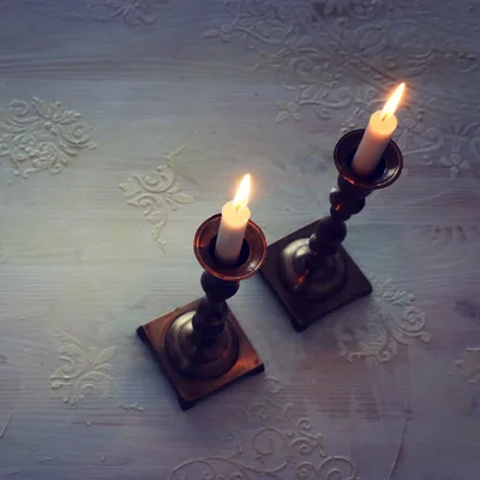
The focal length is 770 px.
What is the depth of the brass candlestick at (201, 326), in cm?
110.6
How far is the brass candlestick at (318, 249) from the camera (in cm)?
116.0
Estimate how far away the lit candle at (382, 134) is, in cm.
93.2
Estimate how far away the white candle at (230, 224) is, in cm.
85.7
